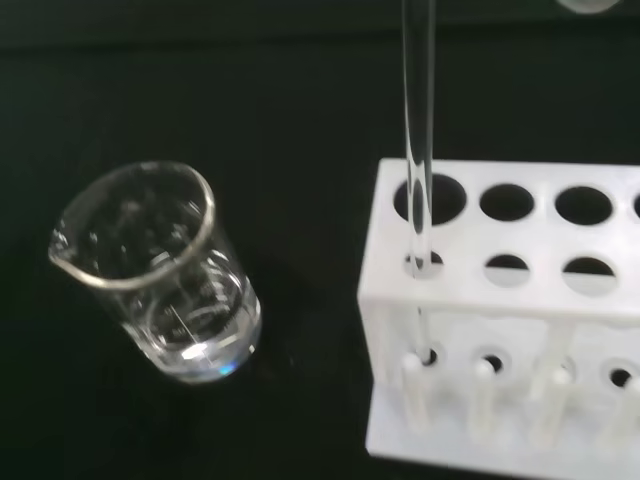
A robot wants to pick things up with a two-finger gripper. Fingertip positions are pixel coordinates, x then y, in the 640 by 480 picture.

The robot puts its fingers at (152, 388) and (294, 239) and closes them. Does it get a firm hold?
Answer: No

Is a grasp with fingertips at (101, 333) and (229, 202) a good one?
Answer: Yes

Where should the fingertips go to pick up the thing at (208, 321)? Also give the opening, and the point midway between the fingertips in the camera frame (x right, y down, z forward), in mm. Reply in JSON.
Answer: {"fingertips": [[64, 314], [239, 209]], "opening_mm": 90, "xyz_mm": [-77, 9, 281]}

